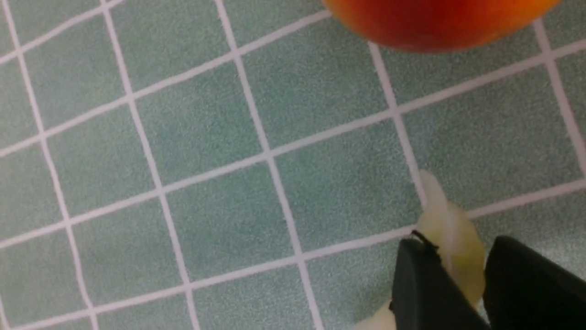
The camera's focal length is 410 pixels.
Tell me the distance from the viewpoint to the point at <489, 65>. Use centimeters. 12.7
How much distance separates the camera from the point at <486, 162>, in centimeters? 12.8
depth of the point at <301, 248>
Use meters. 0.144
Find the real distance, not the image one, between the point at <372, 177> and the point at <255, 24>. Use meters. 0.068
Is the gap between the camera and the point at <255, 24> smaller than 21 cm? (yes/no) Yes.
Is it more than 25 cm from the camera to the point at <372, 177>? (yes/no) No.
